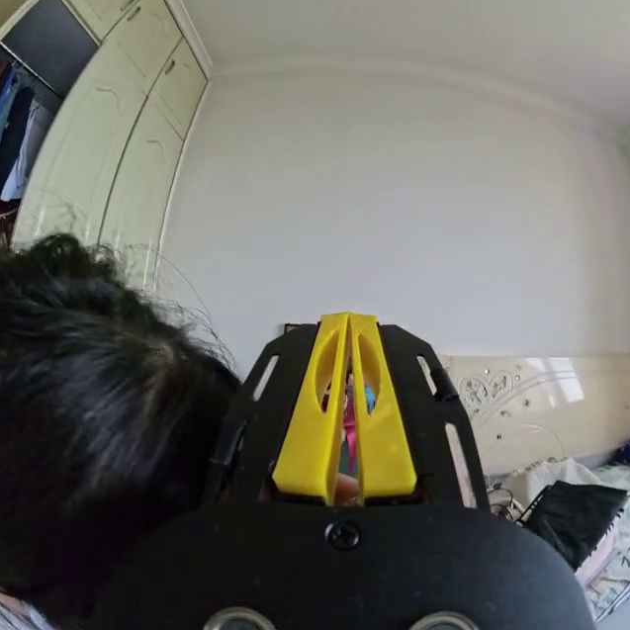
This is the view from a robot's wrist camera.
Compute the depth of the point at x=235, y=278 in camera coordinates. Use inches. It's roughly 60.2 inches from the lens.
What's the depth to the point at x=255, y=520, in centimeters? It's roughly 4.7 centimeters from the lens.
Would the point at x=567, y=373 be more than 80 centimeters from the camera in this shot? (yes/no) yes
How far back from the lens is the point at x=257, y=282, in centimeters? That's 150.6 centimeters.
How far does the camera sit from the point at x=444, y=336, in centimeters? Estimated at 131.5 centimeters.
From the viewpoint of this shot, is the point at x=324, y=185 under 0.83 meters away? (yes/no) no
